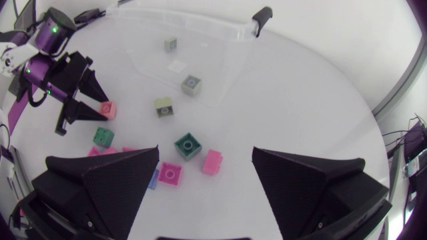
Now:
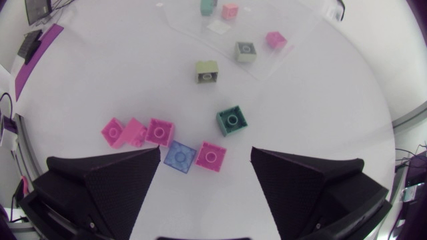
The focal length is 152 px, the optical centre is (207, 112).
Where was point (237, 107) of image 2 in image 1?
[188, 134]
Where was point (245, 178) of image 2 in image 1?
[205, 191]
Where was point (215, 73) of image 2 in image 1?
[171, 107]
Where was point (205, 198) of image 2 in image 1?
[171, 211]
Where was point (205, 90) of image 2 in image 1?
[165, 122]
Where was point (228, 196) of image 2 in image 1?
[192, 208]
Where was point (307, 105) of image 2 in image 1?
[262, 120]
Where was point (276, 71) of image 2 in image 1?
[228, 96]
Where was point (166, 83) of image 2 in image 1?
[134, 118]
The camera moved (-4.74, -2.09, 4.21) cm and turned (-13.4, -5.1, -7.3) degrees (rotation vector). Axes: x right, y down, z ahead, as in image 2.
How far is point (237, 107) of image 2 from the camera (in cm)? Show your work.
In image 1: (188, 134)
Lens distortion: small
Without the rotation = (188, 134) rotated by (13.4, 5.1, 7.3) degrees = (201, 97)
Disparity in x = 201 - 237 = -36 px
Pixels from centre = 201 - 207 = -6 px
Depth = (focal length * move right - pixels from centre * move ahead) / disparity = (152 * (-4.74) - (-6) * 4.21) / (-36) = (-720.48 - (-25.26)) / (-36) = -695.22 / (-36) = 19.3 cm
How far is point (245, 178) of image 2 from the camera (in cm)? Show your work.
In image 1: (205, 191)
Lens distortion: too large to triangulate
Depth ~ 18.9 cm
